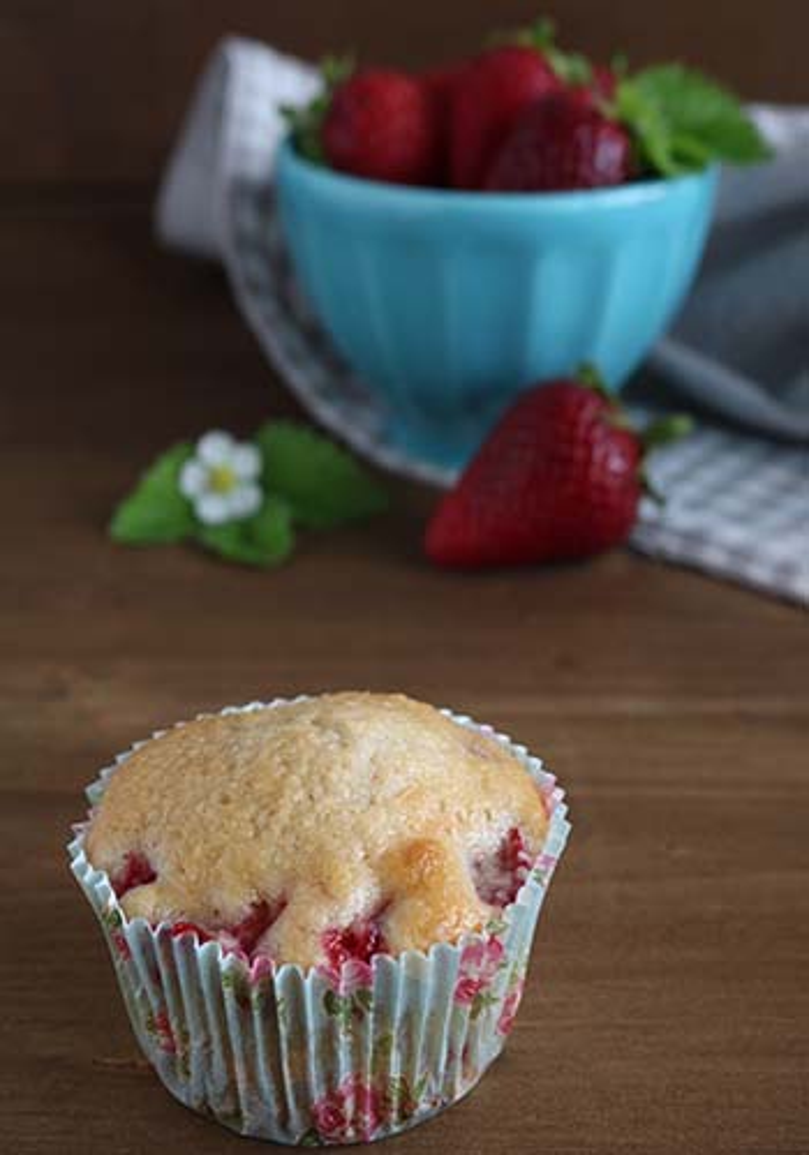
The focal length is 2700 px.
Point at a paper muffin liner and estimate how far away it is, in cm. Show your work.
Position in the image: (324, 1012)
Endpoints: (135, 1026), (518, 989)
Apparent size = √((518 - 135)² + (1026 - 989)²) = 385 px
True size ≈ 5.6 cm
Distance from the camera = focal length × true size / apparent size = 2700 × 5.6 / 385 = 39.3 cm
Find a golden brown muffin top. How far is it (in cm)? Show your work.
Position in the image: (317, 823)
Endpoints: (91, 828), (544, 818)
Apparent size = √((544 - 91)² + (828 - 818)²) = 453 px
True size ≈ 6.7 cm
Distance from the camera = focal length × true size / apparent size = 2700 × 6.7 / 453 = 39.9 cm
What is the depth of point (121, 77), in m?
0.751
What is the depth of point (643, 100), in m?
0.569
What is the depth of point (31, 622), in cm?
53.5
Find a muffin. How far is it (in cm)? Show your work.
Position in the image: (320, 906)
Endpoints: (116, 971), (565, 832)
Apparent size = √((565 - 116)² + (971 - 832)²) = 470 px
True size ≈ 6.8 cm
Distance from the camera = focal length × true size / apparent size = 2700 × 6.8 / 470 = 39.1 cm
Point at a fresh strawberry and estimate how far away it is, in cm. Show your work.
Position in the image: (546, 481)
Endpoints: (433, 560), (680, 419)
Apparent size = √((680 - 433)² + (560 - 419)²) = 284 px
True size ≈ 5.7 cm
Distance from the camera = focal length × true size / apparent size = 2700 × 5.7 / 284 = 54.2 cm
